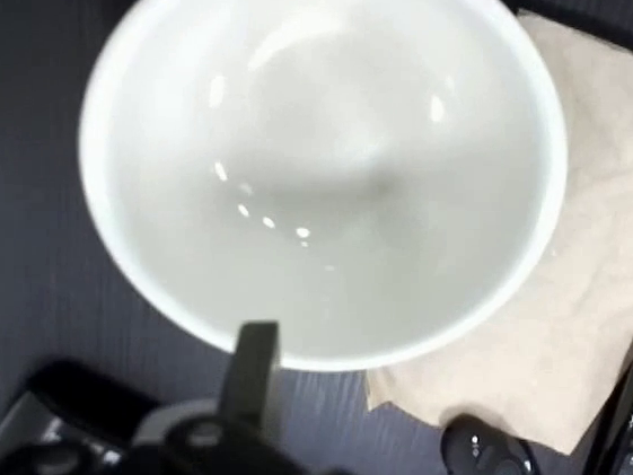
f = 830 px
shallower of the point at (19, 421) and the white bowl seen at (323, 133)	The white bowl seen at (323, 133)
the point at (188, 63) depth estimate	240 millimetres
range to the point at (482, 218)	247 millimetres
depth reading for the point at (49, 305)	324 millimetres
